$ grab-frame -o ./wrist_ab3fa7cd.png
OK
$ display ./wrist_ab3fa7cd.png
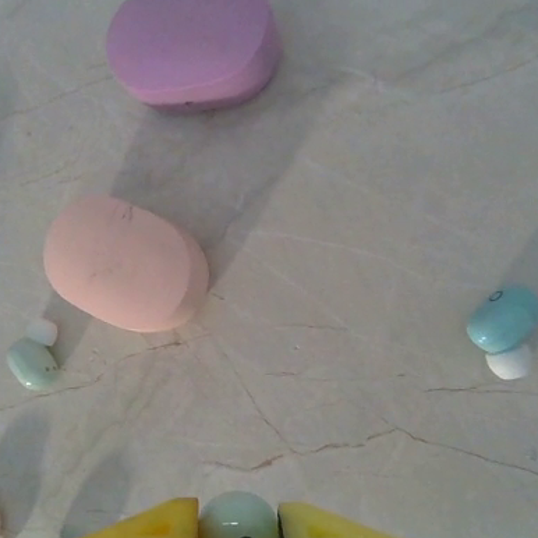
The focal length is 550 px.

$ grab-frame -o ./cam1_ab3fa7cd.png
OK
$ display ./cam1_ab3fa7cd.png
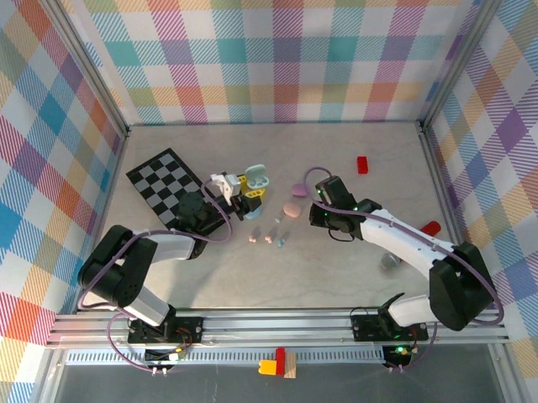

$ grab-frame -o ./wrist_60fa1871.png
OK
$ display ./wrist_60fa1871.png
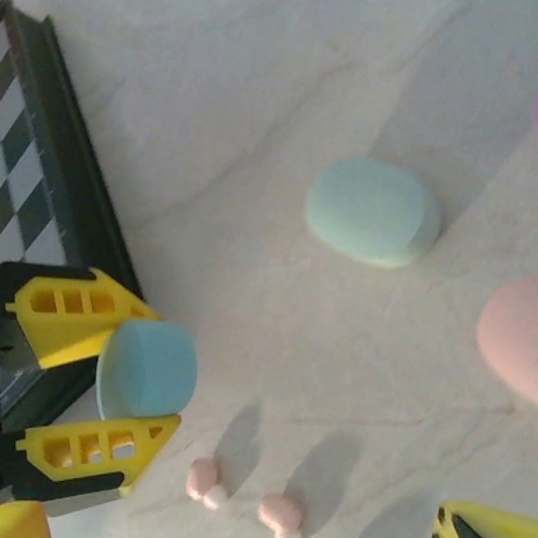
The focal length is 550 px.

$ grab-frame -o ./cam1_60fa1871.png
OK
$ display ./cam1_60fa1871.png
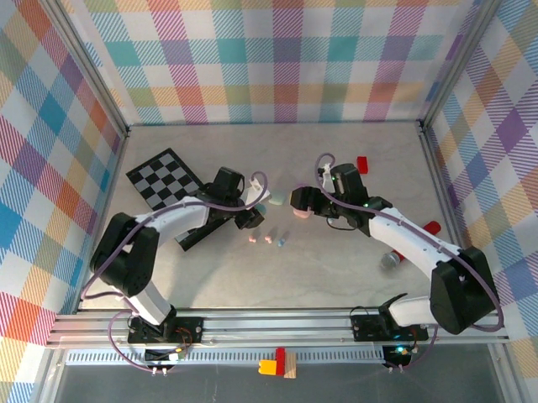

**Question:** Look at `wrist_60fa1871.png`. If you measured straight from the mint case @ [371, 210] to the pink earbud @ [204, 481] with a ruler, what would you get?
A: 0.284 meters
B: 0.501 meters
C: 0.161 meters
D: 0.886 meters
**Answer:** C

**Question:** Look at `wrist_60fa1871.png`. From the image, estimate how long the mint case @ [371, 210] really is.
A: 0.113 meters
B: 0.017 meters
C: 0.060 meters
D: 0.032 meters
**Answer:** C

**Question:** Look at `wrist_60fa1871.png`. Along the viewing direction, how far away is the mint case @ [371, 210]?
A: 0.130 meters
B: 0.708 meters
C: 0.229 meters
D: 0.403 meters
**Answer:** C

